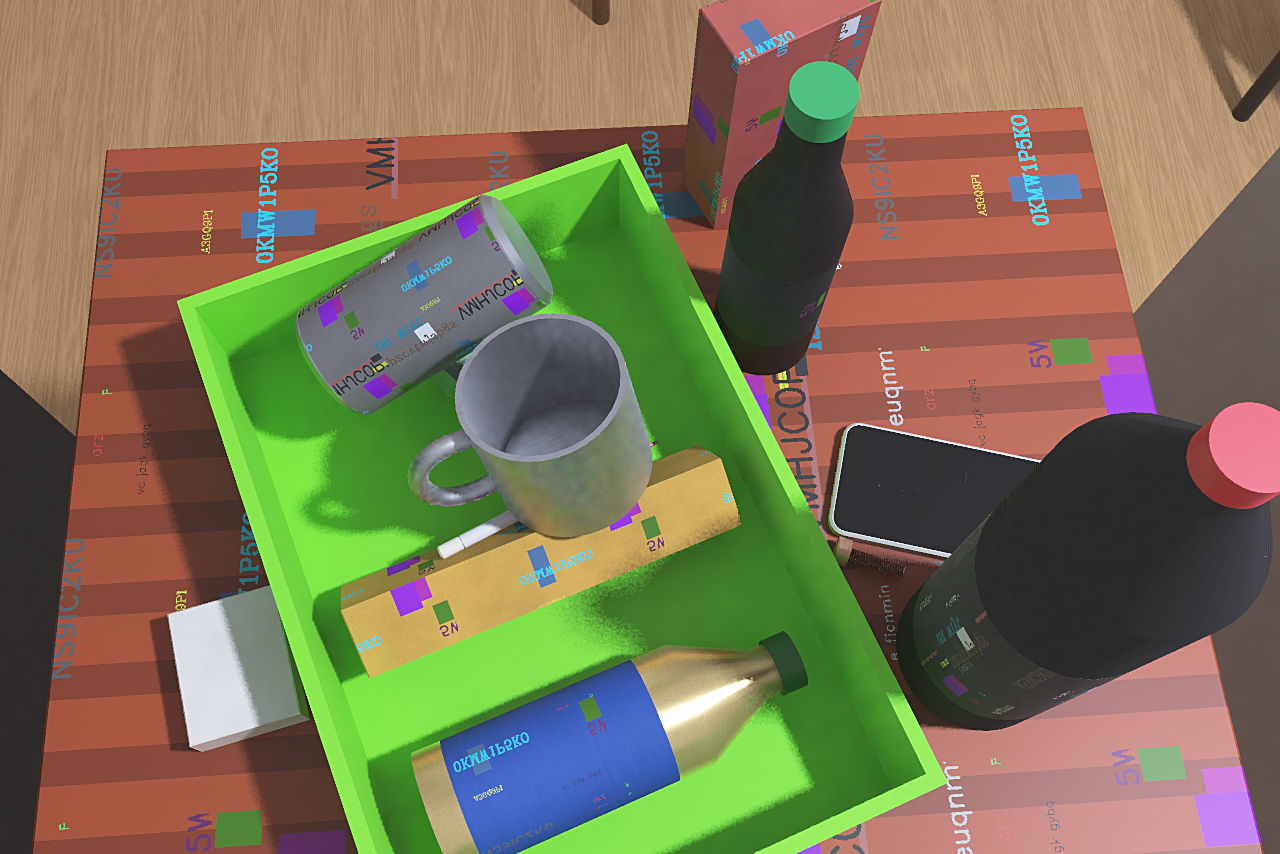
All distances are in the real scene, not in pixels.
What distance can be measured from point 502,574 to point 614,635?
3.05 inches

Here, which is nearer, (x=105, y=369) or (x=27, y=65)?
(x=105, y=369)

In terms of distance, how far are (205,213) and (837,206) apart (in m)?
0.40

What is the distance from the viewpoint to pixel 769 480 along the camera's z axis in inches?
25.23

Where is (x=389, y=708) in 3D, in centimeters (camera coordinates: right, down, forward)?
(-13.2, 14.8, 64.5)

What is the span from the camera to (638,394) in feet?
2.34

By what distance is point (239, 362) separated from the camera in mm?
716

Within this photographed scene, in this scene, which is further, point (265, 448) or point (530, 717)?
point (265, 448)

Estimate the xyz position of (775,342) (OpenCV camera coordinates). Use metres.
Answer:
(0.076, -0.047, 0.682)

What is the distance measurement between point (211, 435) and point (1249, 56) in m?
1.84

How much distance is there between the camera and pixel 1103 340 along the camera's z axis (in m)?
0.74

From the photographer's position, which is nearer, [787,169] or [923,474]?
[787,169]

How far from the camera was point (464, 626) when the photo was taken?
62.4 centimetres

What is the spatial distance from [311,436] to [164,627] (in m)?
0.13

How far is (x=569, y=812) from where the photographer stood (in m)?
0.58

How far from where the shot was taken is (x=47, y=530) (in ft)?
3.77

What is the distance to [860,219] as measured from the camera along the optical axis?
0.77m
